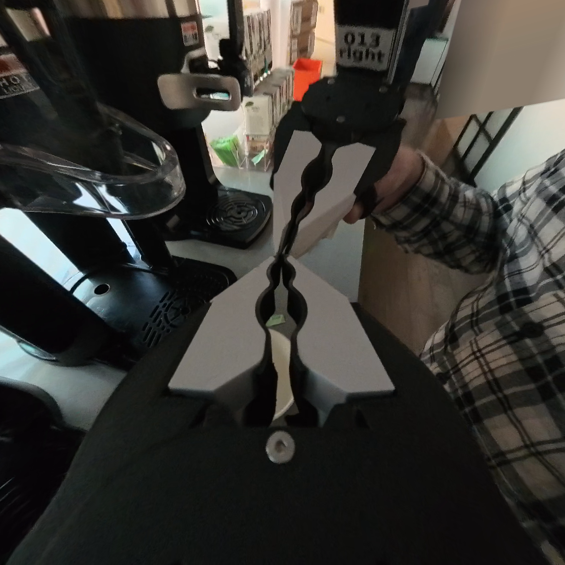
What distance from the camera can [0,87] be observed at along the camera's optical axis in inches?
5.80

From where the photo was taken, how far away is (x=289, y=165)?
168 millimetres

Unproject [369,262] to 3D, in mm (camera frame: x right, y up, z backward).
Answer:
(716, 165, -1945)

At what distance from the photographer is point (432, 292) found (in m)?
1.77

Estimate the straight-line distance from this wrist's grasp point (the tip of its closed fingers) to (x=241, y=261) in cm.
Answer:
31.1

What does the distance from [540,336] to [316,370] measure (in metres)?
0.20

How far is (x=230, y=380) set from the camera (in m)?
0.07

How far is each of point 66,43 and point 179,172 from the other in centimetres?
8.6

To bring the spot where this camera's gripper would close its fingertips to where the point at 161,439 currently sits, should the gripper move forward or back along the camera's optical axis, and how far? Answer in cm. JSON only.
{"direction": "back", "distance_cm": 9.8}

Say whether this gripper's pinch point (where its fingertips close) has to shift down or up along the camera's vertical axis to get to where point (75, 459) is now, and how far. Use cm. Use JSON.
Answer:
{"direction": "down", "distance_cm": 5.4}

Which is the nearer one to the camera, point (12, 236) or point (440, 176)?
point (440, 176)

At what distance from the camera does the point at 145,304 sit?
1.191ft

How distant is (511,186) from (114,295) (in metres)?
0.55

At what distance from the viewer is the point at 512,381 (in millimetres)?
177

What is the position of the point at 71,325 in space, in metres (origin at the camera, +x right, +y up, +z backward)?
(-0.237, -0.048, -0.266)

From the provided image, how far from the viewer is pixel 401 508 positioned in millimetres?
41

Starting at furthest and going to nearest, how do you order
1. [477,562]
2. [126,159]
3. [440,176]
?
[440,176] → [126,159] → [477,562]

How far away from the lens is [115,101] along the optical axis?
0.991ft

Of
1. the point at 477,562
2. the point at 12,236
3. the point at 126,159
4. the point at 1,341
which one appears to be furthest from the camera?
the point at 12,236

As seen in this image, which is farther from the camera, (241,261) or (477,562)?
(241,261)

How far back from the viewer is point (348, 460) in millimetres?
47

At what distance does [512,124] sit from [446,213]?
126.03 inches

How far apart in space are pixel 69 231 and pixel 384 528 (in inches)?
18.87

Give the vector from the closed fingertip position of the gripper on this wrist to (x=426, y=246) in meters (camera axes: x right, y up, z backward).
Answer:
(0.180, 0.029, -0.146)

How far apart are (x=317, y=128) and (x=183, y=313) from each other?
0.30 meters

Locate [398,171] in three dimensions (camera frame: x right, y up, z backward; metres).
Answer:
(0.112, 0.107, -0.228)

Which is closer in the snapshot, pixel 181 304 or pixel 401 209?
pixel 401 209
